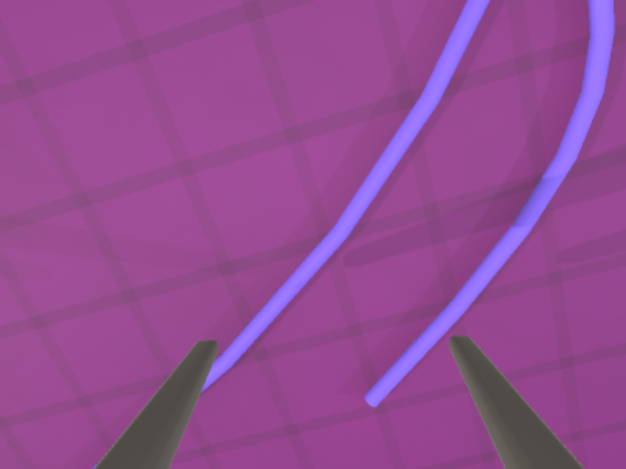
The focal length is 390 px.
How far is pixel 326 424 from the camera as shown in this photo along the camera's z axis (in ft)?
0.54

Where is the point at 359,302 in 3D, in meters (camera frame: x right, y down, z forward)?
(0.018, 0.025, 0.145)

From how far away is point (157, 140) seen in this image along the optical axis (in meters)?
0.13

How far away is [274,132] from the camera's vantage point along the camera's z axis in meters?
0.13

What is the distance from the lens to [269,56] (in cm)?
12.0

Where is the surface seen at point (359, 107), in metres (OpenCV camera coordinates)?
(0.015, -0.041, 0.123)

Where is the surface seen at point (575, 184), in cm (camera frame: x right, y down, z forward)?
(9.0, -1.7, 12.7)

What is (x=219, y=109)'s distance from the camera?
0.412ft

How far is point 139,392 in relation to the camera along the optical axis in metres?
0.16

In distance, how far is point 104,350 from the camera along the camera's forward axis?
156 mm

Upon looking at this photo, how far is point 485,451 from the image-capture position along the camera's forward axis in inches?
6.47

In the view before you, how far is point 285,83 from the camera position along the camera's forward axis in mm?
122
